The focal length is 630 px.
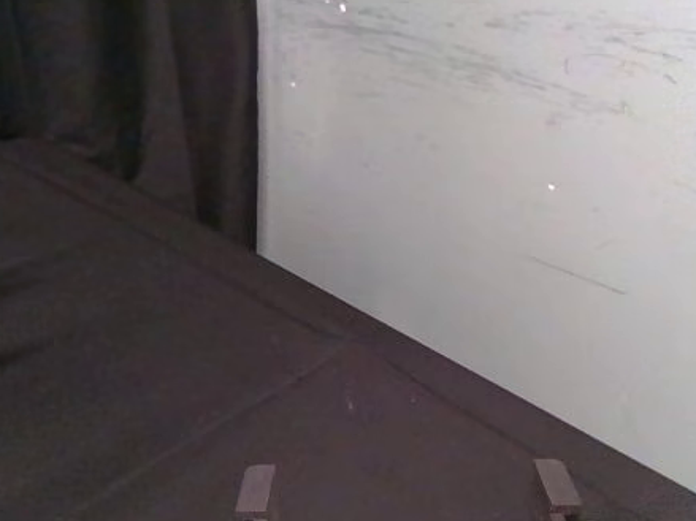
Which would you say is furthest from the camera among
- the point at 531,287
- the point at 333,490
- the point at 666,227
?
the point at 531,287

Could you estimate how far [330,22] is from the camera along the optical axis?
81.5 cm

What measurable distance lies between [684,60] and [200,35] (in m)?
0.597

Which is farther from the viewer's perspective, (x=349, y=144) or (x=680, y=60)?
(x=349, y=144)

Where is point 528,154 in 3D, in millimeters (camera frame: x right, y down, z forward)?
(198, -116, 685)

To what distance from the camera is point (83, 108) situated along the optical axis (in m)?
0.831

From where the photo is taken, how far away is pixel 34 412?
0.384m

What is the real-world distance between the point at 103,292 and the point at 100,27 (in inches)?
17.47

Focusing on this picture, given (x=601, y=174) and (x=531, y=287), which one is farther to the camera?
(x=531, y=287)

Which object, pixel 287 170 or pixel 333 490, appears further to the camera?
pixel 287 170

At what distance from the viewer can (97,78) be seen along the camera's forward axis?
2.705ft

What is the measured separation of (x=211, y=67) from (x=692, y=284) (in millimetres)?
660

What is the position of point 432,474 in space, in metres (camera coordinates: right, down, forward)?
(0.049, 0.126, 0.360)

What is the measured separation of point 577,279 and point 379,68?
13.81 inches

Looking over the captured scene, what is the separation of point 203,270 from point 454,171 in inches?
13.61

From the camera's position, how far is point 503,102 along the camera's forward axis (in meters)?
0.686

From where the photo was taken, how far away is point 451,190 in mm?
768

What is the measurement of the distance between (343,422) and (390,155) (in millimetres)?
486

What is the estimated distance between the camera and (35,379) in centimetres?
41.1

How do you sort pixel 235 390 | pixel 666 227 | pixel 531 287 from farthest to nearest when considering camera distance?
pixel 531 287 > pixel 666 227 > pixel 235 390

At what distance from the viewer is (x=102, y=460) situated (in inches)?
13.91

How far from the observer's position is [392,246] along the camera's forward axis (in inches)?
33.84

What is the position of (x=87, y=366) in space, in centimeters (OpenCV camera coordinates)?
(-17.7, 7.3, 42.6)
